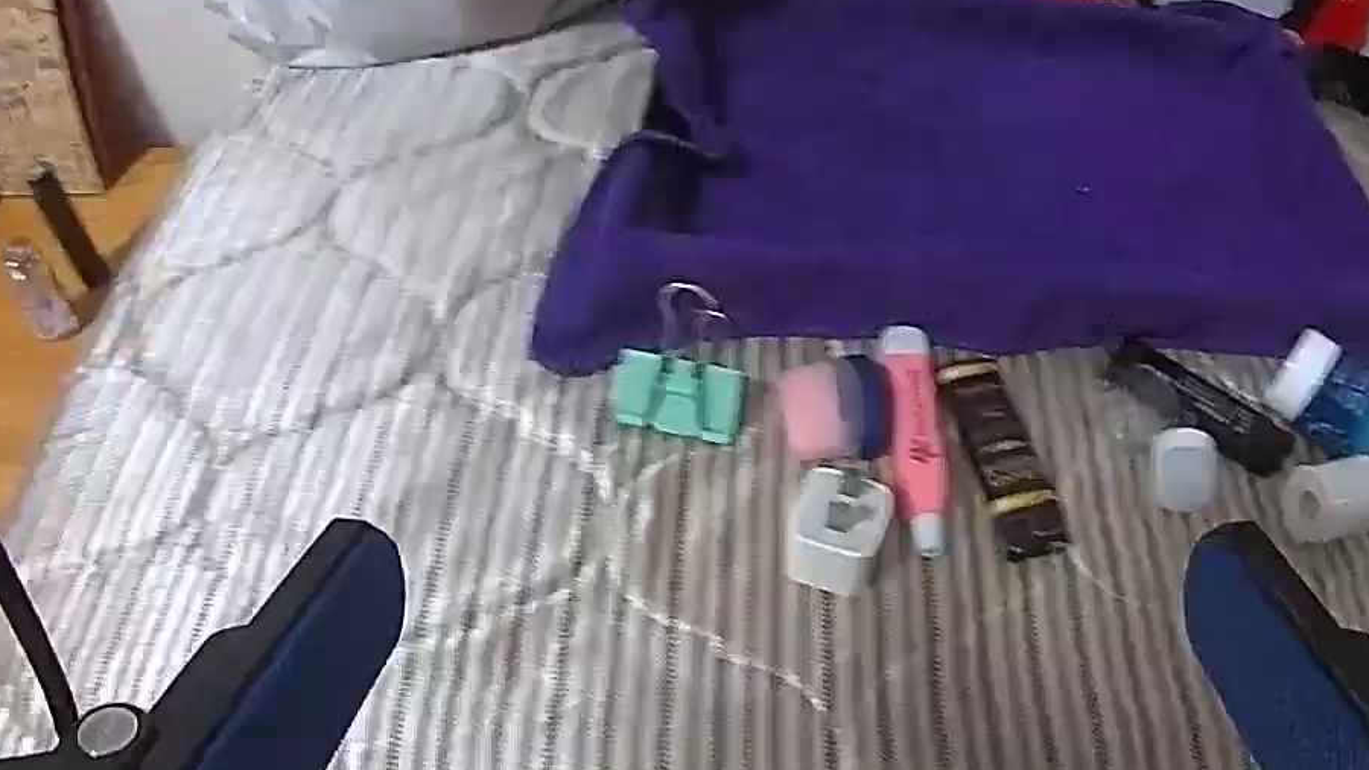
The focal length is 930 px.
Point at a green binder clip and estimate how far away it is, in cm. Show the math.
Position in the image: (680, 396)
Opposite edges: (671, 435), (697, 286)
Size in the image = √((697 - 671)² + (435 - 286)²) = 151 px
Real size ≈ 5.4 cm
Depth = focal length × real size / size in the image = 930 × 5.4 / 151 = 33.3 cm
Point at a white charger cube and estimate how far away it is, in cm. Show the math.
Position in the image: (844, 530)
Opposite edges: (816, 589), (854, 466)
Size in the image = √((854 - 816)² + (589 - 466)²) = 129 px
Real size ≈ 4.0 cm
Depth = focal length × real size / size in the image = 930 × 4.0 / 129 = 28.8 cm
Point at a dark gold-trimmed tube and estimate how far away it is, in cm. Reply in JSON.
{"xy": [1007, 457], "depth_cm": 30.3}
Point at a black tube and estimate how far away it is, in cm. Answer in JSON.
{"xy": [1210, 411], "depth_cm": 31.7}
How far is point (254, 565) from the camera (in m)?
0.27
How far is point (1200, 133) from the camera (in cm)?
44.8
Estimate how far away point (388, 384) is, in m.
0.32
